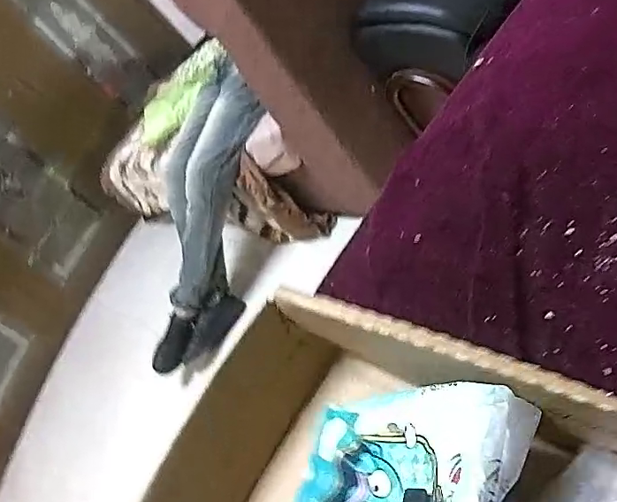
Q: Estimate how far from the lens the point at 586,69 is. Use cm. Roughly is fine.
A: Looks like 23 cm.
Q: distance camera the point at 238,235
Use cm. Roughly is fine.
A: 199 cm from the camera.
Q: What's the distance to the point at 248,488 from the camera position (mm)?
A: Estimated at 185 mm.
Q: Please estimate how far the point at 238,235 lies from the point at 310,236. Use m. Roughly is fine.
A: 0.40 m or so.
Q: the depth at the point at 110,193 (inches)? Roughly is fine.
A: The depth is 105 in.
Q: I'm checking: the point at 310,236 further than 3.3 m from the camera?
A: no
